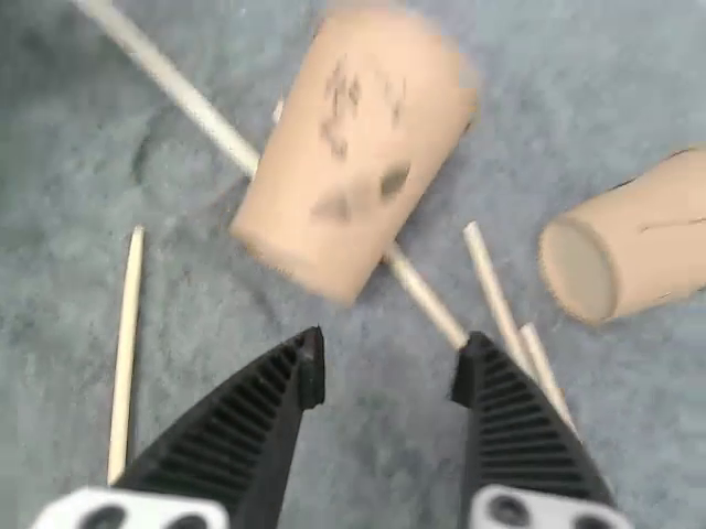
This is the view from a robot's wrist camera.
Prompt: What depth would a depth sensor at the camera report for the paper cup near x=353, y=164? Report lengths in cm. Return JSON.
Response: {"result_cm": 17.7}

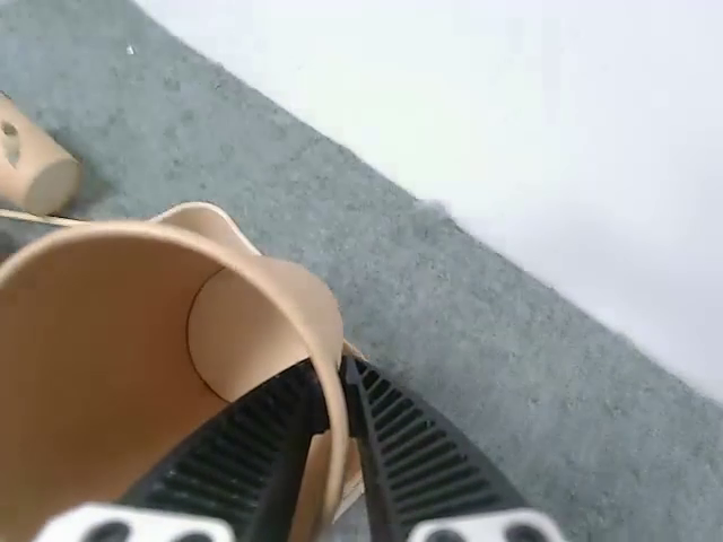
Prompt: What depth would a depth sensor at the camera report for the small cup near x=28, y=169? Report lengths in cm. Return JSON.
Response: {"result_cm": 40.3}

